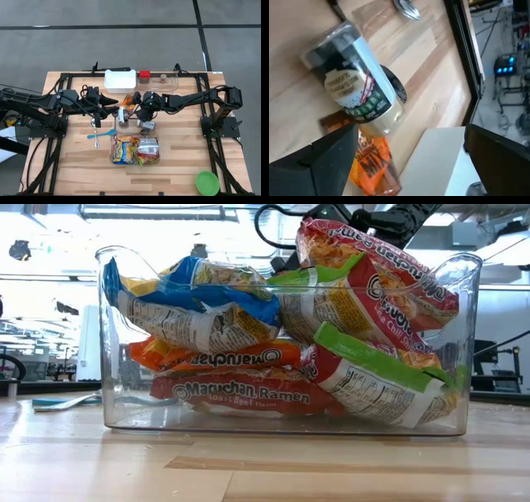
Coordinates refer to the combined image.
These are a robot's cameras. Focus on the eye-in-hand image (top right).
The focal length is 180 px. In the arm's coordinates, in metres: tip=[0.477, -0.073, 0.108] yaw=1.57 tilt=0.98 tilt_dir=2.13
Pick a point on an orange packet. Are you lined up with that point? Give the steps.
Orange packet: at (373, 162)
Going straight down, the gripper lands at: (315, 125)
Error right in the picture ≈ 0.063 m
Error up in the picture ≈ -0.045 m
Picture right, in the arm's axes = (cos(yaw), sin(yaw)) = (cos(1.57), sin(1.57)) = (0.001, 1.000)
Picture up, in the arm's axes = (-sin(yaw), cos(yaw)) = (-1.000, 0.001)
Move = error right × picture right + error up × picture up = 0.063 × (0.001, 1.000) + (-0.045) × (-1.000, 0.001) = (0.045, 0.063) m
Target = tip + move = (0.477, -0.073) + (0.045, 0.063) = (0.522, -0.010) m
Length of the move = √(0.045² + 0.063²) = 0.077 m
Lined up (within 0.02 m)? 0.077 ≥ 0.02, so no
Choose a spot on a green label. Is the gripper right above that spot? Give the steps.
Green label: at (372, 110)
Going straight down, the gripper lands at: (315, 125)
Error right in the picture ≈ 0.034 m
Error up in the picture ≈ 0.016 m
Picture right, in the arm's axes = (cos(yaw), sin(yaw)) = (cos(1.57), sin(1.57)) = (0.001, 1.000)
Picture up, in the arm's axes = (-sin(yaw), cos(yaw)) = (-1.000, 0.001)
Move = error right × picture right + error up × picture up = 0.034 × (0.001, 1.000) + 0.016 × (-1.000, 0.001) = (-0.016, 0.034) m
Target = tip + move = (0.477, -0.073) + (-0.016, 0.034) = (0.461, -0.039) m
Length of the move = √((-0.016)² + 0.034²) = 0.038 m
Lined up (within 0.02 m)? 0.038 ≥ 0.02, so no
